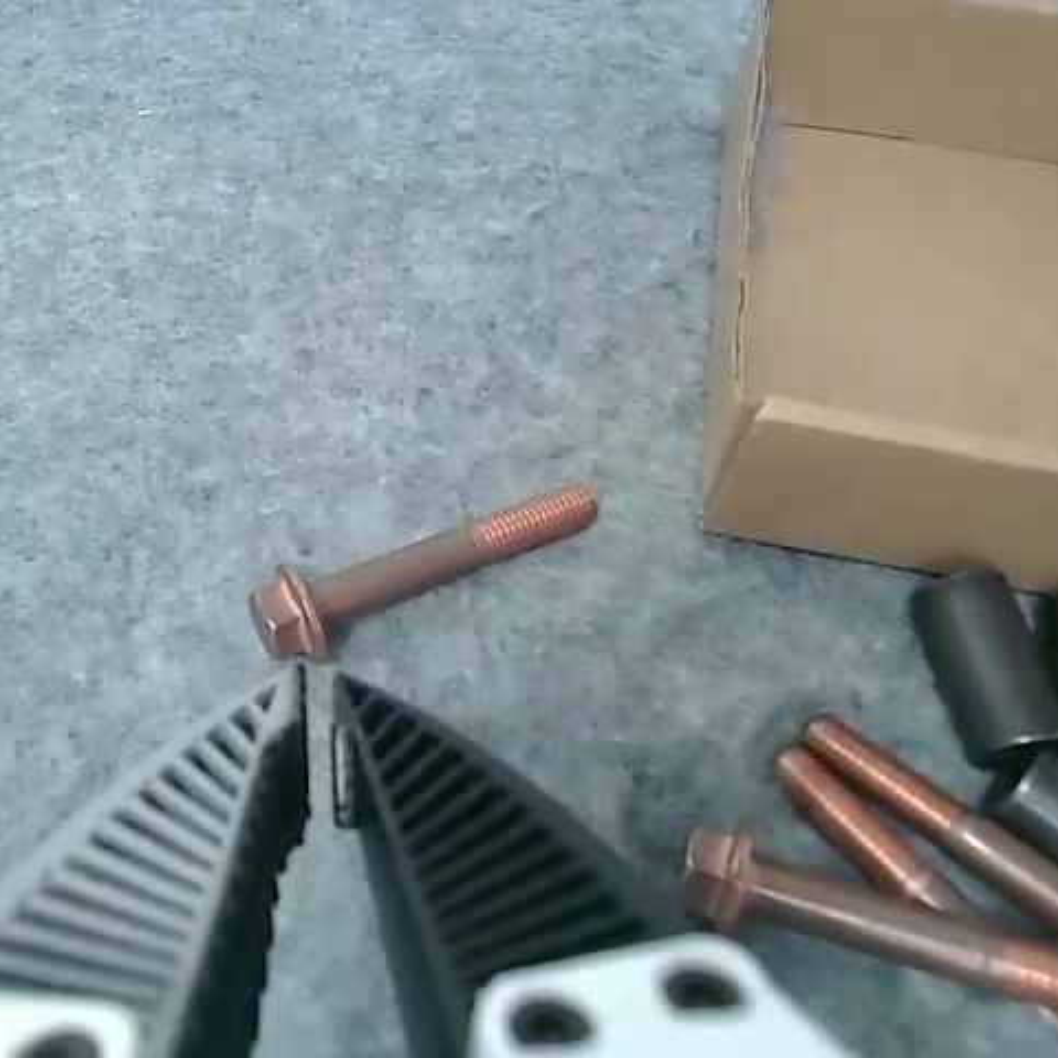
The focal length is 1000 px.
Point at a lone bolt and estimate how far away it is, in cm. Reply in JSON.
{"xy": [411, 569], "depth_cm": 19.2}
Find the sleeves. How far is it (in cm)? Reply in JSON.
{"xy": [1017, 673], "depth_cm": 17.6}
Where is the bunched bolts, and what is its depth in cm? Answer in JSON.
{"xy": [867, 832], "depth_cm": 16.7}
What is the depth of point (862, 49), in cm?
26.2
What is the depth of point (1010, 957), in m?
0.153
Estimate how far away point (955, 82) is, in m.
0.262
